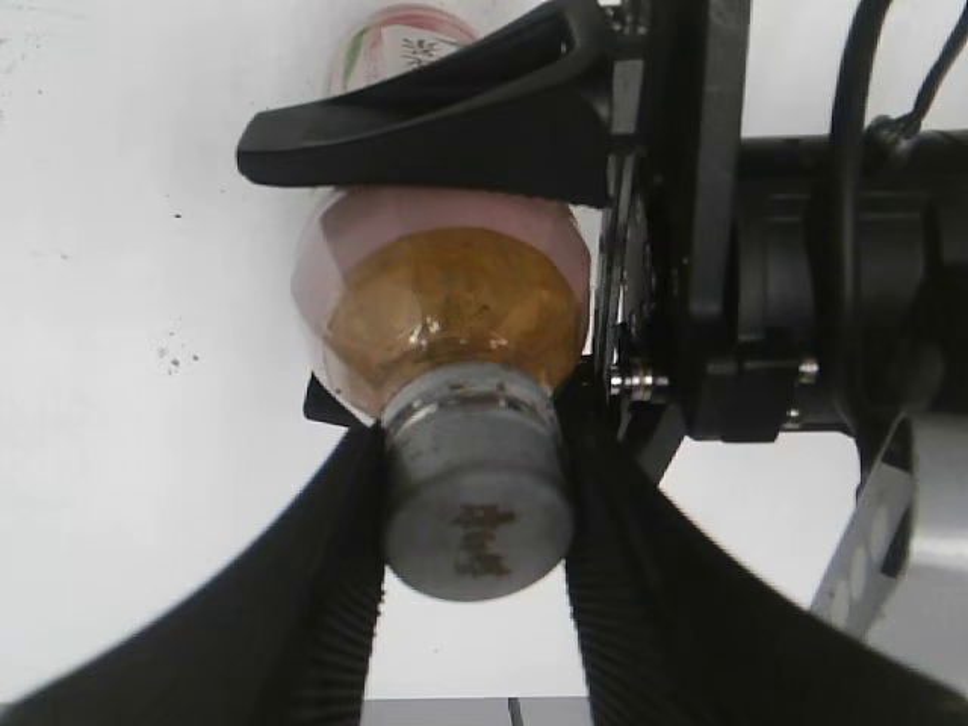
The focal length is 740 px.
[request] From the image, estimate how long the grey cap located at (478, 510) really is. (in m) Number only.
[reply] 0.035
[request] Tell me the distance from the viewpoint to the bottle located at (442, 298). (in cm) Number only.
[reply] 12.9
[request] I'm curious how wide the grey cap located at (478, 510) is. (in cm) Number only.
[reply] 2.4
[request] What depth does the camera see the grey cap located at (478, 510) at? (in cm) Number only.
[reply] 10.2
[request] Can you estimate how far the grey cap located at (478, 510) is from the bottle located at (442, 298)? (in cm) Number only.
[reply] 4.1
